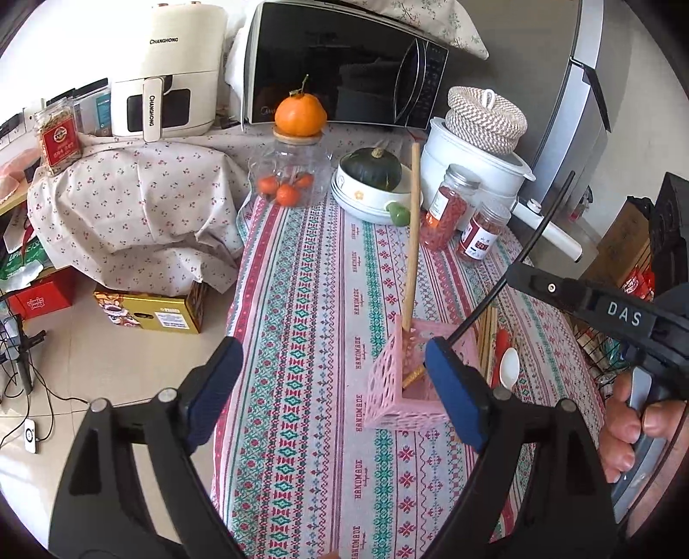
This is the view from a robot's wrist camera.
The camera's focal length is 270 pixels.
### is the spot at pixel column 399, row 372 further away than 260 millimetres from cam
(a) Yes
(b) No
(b) No

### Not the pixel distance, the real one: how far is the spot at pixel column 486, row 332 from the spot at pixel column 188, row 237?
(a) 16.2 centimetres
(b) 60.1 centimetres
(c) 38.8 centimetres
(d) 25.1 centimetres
(b) 60.1 centimetres

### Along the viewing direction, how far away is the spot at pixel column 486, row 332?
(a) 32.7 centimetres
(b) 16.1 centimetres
(a) 32.7 centimetres

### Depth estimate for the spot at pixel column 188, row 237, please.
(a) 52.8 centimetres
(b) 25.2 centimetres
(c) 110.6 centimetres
(a) 52.8 centimetres

